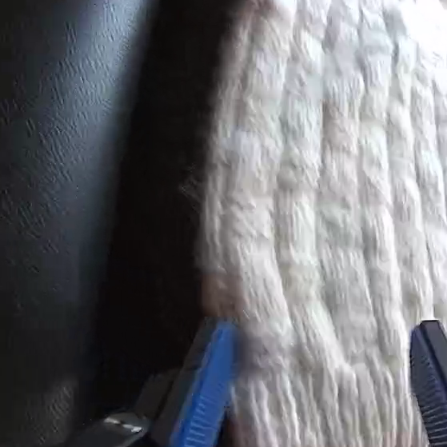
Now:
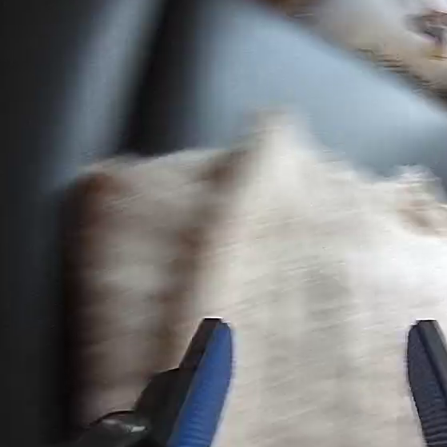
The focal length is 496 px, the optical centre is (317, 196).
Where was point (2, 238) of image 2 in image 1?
out of view
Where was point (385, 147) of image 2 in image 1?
out of view
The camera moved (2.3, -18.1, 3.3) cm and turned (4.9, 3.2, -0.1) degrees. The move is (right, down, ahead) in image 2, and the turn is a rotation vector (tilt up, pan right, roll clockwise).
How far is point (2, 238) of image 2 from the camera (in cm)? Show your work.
Match in image 1: out of view, so can't triangulate
Depth by eye: about 18.4 cm
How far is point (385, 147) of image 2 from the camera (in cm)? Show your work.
Match in image 1: out of view, so can't triangulate
Depth by eye: about 38.3 cm
